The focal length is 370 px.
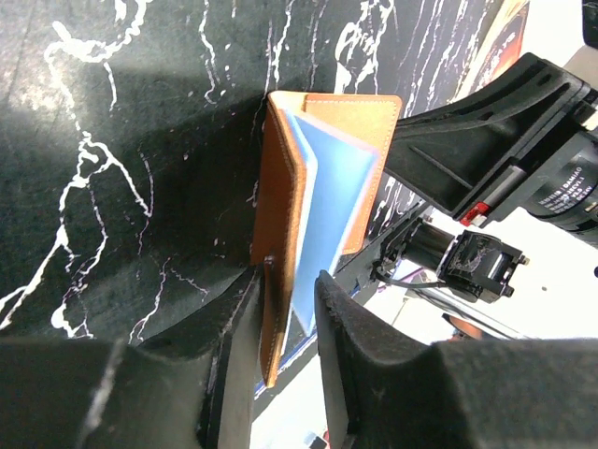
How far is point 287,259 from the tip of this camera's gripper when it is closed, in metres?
0.024

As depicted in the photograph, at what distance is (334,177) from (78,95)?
0.087 metres

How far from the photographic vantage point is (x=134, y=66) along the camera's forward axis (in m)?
0.111

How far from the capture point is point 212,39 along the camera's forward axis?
129 millimetres

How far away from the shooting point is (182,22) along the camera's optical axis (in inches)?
4.61

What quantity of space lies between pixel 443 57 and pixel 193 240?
0.995 ft

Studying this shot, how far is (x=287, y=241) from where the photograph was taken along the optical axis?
12.4 centimetres

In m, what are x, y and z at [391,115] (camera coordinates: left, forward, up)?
(-0.053, 0.194, 0.059)

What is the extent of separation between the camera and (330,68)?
0.648 feet

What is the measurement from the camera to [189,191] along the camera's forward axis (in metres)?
0.152

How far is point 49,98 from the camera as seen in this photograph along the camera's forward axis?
0.096 meters

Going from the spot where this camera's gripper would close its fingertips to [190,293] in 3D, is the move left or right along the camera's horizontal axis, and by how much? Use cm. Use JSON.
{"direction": "left", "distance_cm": 4.9}

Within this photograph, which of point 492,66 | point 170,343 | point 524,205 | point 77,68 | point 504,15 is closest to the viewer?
point 170,343

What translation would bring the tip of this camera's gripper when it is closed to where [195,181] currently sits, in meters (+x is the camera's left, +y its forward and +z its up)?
(0.039, 0.004, 0.038)

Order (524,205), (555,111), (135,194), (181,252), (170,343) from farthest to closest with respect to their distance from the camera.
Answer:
(524,205) → (555,111) → (181,252) → (135,194) → (170,343)

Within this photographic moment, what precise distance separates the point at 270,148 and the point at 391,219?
32.3 cm

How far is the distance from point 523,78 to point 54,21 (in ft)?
0.771

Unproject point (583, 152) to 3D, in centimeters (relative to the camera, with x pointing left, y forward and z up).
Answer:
(-17.2, 21.3, 4.4)

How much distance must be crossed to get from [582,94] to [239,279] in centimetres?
20.3

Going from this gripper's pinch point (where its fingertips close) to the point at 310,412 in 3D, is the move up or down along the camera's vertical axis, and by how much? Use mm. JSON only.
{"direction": "down", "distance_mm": 272}

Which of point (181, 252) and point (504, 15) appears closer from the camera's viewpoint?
point (181, 252)

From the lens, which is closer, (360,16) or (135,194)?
(135,194)

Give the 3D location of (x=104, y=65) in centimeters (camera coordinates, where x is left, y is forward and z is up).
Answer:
(5.4, 10.4, 4.6)

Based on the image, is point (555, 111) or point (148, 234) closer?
point (148, 234)

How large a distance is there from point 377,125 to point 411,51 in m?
0.124

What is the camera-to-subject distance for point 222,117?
0.491 ft

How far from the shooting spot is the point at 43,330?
0.410 feet
